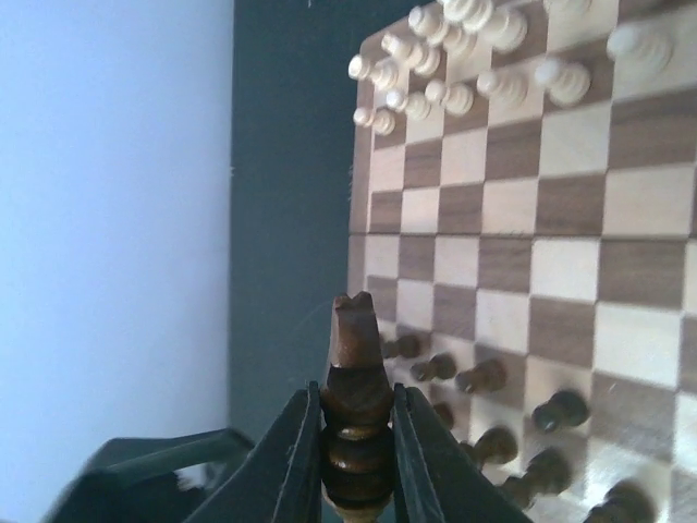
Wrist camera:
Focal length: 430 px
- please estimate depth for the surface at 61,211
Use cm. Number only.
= 51.9
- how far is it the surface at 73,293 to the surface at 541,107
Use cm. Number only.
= 55.4
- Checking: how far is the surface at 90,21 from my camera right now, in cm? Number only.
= 53.1
